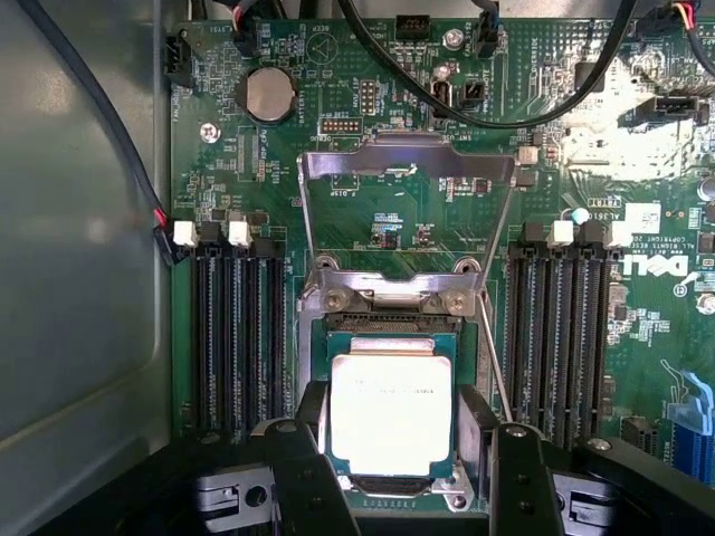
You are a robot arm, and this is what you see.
Give the 3D distance separating the cpu @ (390, 407) and the green motherboard @ (370, 229). I need it in mm. A rough figure will do.
69 mm

So how far is the point at (616, 227) from the point at (125, 302)? I need it in mm. A rough figure will do.
173 mm

the camera and the cpu @ (390, 407) less than 340 mm apart?
yes

What's the depth to the point at (616, 227)? I need it in mm. A rough figure will do.
151 mm

Quick sanity check: the point at (485, 337) more than 100 mm out from the camera?
yes

Which sits in front relative to the camera, the point at (235, 384) or the point at (125, 302)?
the point at (125, 302)

What is the distance between the camera and the green motherboard @ (370, 229)? I need it in mm. A rough figure will do.
173 mm

